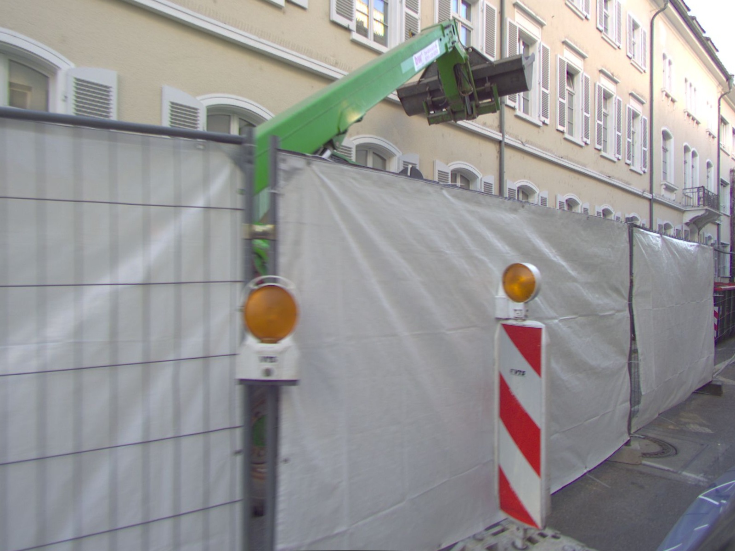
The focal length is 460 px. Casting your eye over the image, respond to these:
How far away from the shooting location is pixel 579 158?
48.3ft

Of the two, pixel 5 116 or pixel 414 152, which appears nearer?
pixel 5 116

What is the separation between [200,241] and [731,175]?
3794cm

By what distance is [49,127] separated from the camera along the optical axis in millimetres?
1394

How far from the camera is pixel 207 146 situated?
155 centimetres

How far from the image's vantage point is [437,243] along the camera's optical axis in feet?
7.14

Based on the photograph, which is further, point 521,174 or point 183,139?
point 521,174

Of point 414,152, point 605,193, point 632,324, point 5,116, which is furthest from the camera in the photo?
point 605,193

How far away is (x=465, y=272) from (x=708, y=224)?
2941 cm

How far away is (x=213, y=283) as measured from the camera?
5.06 ft

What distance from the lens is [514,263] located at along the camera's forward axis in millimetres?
2705

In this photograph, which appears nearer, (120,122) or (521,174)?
(120,122)

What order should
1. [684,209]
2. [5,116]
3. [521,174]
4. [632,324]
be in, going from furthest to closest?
[684,209], [521,174], [632,324], [5,116]

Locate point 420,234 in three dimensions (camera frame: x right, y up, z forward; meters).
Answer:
(0.24, 0.18, 2.11)

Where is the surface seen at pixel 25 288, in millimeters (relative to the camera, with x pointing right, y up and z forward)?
(-1110, -41, 1431)

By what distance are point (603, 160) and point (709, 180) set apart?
14.5 m

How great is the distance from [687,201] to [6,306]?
27.1 meters

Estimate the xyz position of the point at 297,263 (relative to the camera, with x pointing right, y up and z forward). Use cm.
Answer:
(-25, 4, 163)

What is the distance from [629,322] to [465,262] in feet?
7.42

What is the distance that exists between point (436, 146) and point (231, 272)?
1.15m

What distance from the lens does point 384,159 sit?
5.96 feet

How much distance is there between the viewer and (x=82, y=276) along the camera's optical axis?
1.51 m

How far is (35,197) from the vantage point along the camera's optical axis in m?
1.42
